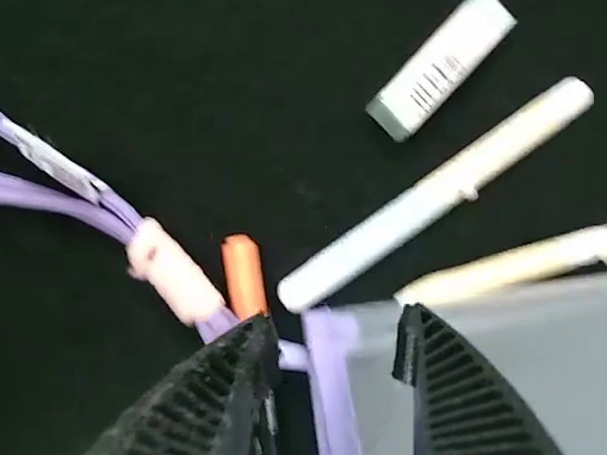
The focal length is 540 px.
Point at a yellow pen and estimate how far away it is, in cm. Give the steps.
Position in the image: (564, 255)
Opposite edges: (550, 239), (560, 274)
Apparent size = √((560 - 550)² + (274 - 239)²) = 36 px
True size ≈ 1.4 cm
Distance from the camera = focal length × true size / apparent size = 540 × 1.4 / 36 = 21.0 cm
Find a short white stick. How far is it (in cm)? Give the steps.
Position in the image: (441, 63)
Opposite edges: (421, 46), (461, 83)
Apparent size = √((461 - 421)² + (83 - 46)²) = 54 px
True size ≈ 2.0 cm
Distance from the camera = focal length × true size / apparent size = 540 × 2.0 / 54 = 20.0 cm
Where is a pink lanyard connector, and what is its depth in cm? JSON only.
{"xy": [173, 270], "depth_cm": 18.4}
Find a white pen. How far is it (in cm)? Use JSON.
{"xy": [434, 200], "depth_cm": 20.4}
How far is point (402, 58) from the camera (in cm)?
21.1
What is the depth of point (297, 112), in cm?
20.4
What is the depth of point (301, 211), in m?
0.203
